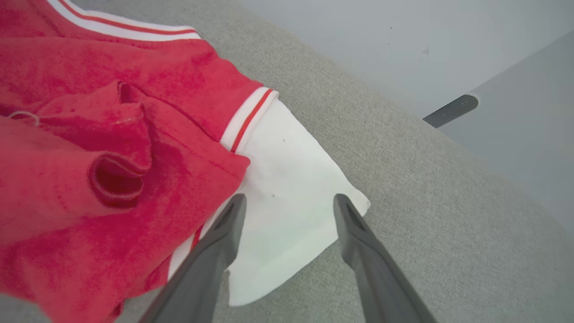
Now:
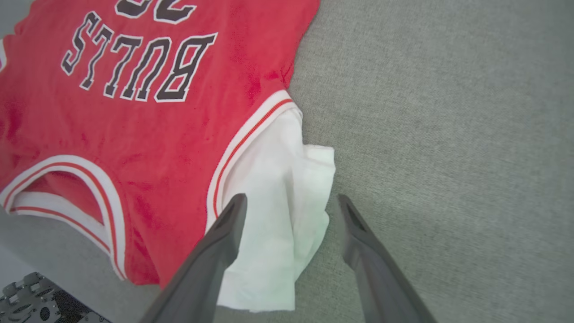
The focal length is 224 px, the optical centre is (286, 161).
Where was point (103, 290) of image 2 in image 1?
out of view
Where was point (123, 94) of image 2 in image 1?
out of view
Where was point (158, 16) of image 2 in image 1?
out of view
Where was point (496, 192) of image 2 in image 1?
out of view
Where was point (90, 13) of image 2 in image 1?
out of view
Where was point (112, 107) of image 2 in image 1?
out of view
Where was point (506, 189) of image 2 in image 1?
out of view
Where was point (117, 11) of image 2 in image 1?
out of view
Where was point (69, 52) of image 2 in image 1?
out of view
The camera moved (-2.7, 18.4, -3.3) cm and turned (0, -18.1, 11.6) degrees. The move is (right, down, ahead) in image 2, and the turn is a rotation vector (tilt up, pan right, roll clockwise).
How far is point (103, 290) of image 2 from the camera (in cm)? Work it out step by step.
Match in image 1: out of view, so can't triangulate
Depth: about 17.1 cm
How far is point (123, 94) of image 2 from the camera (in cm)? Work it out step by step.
Match in image 1: out of view, so can't triangulate
Depth: about 19.0 cm
